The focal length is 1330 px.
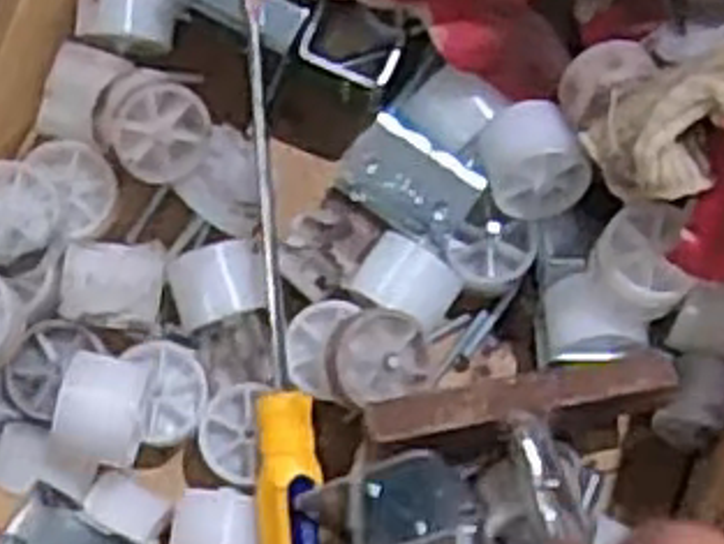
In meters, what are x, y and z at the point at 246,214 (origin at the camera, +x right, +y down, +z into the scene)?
(-0.040, -0.020, 0.463)

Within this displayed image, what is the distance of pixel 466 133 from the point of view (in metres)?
0.475

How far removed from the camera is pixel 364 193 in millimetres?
464

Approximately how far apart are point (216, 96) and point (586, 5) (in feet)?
0.461

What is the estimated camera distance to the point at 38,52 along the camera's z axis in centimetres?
46.9

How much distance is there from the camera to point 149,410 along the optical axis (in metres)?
0.464

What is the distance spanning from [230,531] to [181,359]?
6.1 centimetres

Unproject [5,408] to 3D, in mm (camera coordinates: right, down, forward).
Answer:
(-121, 46, 455)

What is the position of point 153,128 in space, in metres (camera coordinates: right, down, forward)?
(-0.071, -0.049, 0.450)

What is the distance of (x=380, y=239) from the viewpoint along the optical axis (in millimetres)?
471

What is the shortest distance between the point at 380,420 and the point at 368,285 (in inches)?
2.26

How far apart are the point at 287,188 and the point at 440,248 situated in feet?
0.214

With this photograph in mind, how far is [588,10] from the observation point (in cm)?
45.3

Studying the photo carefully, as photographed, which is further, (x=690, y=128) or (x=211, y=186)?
(x=211, y=186)

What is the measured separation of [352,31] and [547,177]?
0.096 m

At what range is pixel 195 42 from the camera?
488 mm

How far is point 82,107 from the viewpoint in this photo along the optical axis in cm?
45.8

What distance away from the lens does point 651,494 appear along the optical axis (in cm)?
48.1

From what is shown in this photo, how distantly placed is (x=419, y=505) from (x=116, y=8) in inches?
8.07

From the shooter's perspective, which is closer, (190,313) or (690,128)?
(690,128)

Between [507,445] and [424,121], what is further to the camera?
[424,121]
